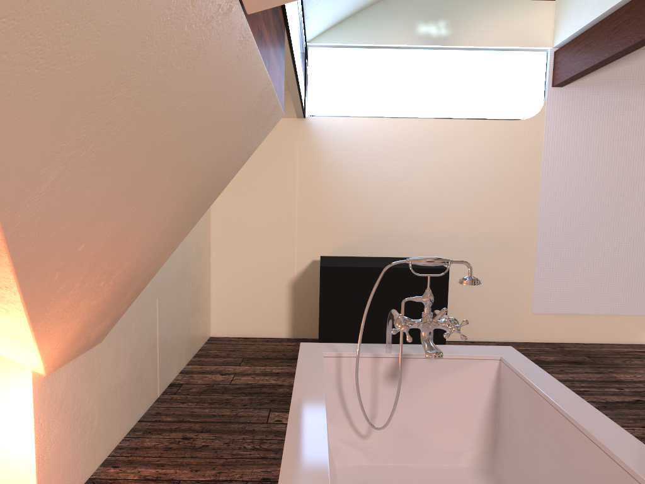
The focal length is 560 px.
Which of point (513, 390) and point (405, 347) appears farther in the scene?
point (405, 347)

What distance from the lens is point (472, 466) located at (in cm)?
192

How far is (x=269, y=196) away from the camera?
479cm

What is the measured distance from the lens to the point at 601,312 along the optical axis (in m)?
4.92

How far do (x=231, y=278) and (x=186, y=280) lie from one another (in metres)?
0.90

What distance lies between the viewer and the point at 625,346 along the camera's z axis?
4875 mm

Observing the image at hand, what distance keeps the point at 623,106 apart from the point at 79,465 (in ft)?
15.8

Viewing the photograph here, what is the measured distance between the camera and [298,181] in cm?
478

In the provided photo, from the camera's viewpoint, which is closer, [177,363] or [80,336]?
[80,336]

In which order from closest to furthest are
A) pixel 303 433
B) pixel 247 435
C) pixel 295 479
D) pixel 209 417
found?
1. pixel 295 479
2. pixel 303 433
3. pixel 247 435
4. pixel 209 417

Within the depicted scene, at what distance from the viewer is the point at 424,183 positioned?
478 centimetres

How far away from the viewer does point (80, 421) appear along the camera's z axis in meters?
2.29

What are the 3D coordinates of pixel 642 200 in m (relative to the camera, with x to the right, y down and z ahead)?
(2.75, -0.55, 4.80)

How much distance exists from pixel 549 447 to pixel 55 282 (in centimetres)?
135

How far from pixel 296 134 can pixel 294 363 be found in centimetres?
194

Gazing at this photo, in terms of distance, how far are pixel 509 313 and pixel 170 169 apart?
4.08m

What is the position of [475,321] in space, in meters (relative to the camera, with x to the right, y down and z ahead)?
(1.35, 0.51, 4.93)

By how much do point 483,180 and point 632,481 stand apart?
3.91m

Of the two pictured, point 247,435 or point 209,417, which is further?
point 209,417

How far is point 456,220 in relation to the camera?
190 inches

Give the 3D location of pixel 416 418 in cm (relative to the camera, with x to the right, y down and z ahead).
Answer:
(33, 54, 196)

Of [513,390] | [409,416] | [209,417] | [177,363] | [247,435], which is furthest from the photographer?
[177,363]

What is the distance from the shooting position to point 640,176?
4776 mm
